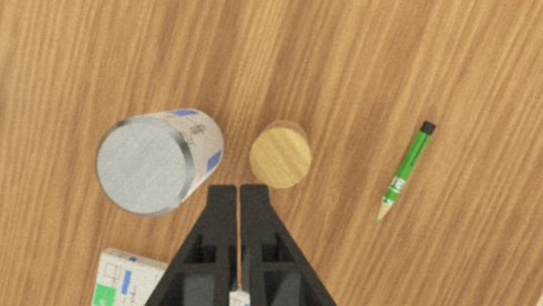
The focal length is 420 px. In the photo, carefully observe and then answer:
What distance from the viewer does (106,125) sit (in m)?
0.382

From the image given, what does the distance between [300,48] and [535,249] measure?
0.271 meters

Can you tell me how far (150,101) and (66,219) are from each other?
146 mm

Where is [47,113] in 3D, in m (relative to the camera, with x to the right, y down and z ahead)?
(-0.212, -0.037, 0.384)

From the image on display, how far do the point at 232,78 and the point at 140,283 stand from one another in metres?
0.210

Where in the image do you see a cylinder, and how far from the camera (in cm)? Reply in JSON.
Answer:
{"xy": [280, 155], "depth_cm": 30.0}

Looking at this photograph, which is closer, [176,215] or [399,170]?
[399,170]

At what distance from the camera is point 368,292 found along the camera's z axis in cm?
39.1

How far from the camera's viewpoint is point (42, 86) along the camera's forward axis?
1.248ft

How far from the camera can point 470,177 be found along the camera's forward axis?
1.216 feet

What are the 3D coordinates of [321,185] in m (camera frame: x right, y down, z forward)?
(0.045, 0.029, 0.379)

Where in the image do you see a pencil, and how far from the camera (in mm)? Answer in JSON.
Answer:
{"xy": [406, 168], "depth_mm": 363}

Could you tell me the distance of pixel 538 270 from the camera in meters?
0.379

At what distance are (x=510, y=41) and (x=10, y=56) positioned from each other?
438 millimetres

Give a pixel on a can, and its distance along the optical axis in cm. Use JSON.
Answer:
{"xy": [157, 160], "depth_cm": 25.8}

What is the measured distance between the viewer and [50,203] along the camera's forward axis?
397mm

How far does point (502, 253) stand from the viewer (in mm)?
379

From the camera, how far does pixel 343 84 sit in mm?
365
